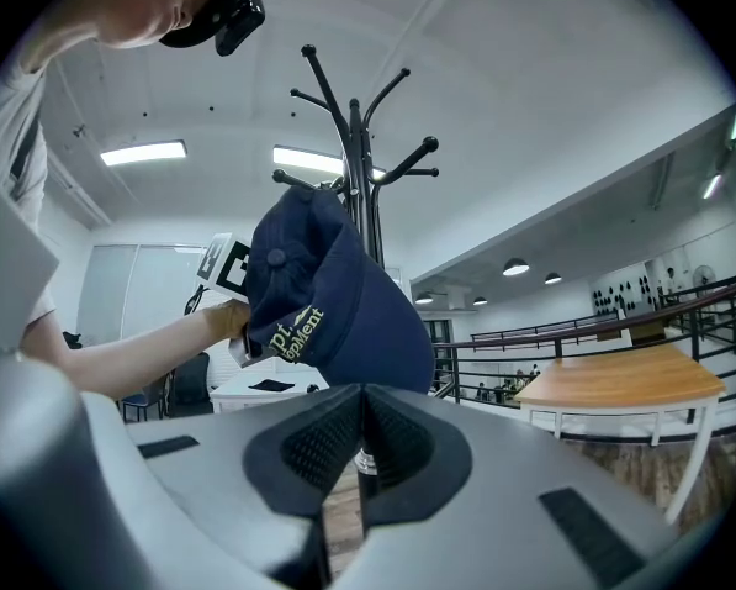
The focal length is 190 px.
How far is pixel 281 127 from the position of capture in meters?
1.83

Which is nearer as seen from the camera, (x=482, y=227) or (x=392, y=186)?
(x=482, y=227)

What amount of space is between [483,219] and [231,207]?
12.549ft

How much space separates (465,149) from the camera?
77.59 inches

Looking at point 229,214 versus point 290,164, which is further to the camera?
point 229,214

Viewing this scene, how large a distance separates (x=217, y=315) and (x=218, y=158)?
3.35m

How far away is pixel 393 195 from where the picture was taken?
2815 mm

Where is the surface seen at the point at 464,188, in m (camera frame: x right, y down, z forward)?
(1.389, -1.516, 2.280)

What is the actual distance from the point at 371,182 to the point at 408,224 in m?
3.36

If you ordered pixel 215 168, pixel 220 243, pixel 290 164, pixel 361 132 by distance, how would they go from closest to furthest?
1. pixel 220 243
2. pixel 361 132
3. pixel 290 164
4. pixel 215 168

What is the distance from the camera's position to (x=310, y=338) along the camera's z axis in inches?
5.72

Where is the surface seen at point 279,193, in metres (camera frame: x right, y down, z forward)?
(-1.496, -1.719, 2.710)

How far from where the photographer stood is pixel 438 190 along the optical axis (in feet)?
8.64

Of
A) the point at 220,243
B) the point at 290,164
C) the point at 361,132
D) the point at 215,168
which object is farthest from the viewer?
the point at 215,168

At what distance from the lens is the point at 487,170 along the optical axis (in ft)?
6.24

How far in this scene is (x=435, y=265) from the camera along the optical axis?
9.688 feet

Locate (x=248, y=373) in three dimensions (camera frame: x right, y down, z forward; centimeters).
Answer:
(-160.0, 106.9, 214.4)

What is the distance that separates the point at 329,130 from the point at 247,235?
6.559 feet

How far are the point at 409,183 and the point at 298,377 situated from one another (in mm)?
3144

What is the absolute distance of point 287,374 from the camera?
222.9 cm

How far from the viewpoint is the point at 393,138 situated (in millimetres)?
2183

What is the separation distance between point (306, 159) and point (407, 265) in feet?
8.35

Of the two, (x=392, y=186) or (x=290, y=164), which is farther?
(x=392, y=186)
